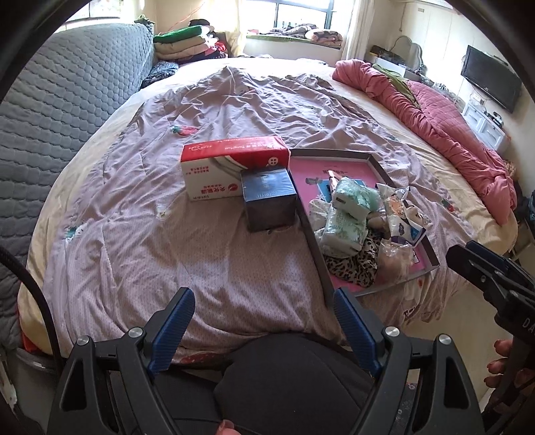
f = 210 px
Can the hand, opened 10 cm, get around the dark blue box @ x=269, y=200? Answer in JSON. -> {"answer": true}
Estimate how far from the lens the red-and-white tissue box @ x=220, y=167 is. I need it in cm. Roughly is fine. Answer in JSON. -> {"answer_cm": 30}
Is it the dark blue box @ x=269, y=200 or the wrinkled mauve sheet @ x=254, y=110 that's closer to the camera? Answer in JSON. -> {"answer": "dark blue box"}
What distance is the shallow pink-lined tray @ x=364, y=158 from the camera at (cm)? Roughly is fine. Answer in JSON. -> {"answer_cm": 42}
